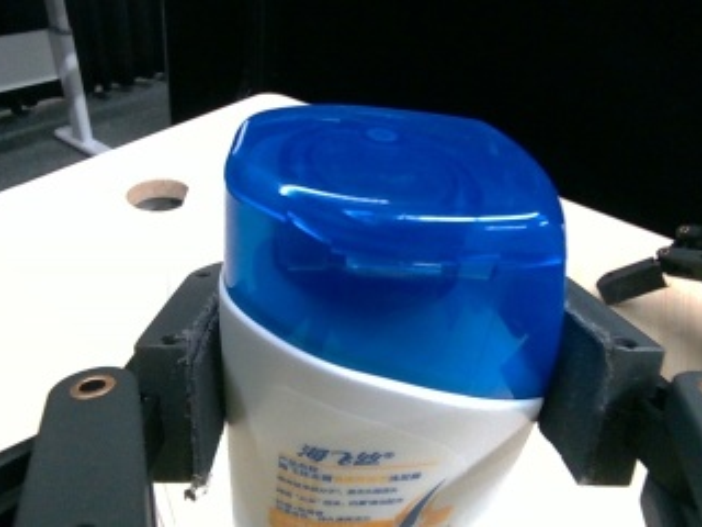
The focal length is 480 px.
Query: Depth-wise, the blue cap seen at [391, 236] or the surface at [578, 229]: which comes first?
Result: the blue cap seen at [391, 236]
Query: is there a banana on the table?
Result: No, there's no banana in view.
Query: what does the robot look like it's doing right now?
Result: It seems to be gripping a bottle over a table.
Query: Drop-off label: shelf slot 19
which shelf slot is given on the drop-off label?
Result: The label gives shelf slot 19.
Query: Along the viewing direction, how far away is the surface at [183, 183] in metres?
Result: 0.384 meters
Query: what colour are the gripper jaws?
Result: Black
